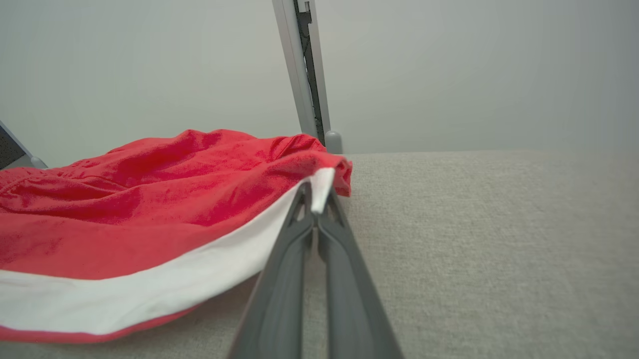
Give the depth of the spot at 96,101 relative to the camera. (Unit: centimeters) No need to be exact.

about 62 centimeters

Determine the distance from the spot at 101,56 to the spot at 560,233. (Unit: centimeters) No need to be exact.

about 82 centimeters

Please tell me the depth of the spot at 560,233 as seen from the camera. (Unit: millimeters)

about 156 millimeters

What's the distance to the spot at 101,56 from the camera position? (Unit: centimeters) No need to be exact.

about 53 centimeters

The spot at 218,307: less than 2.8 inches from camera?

no

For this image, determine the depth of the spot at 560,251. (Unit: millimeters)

about 145 millimeters

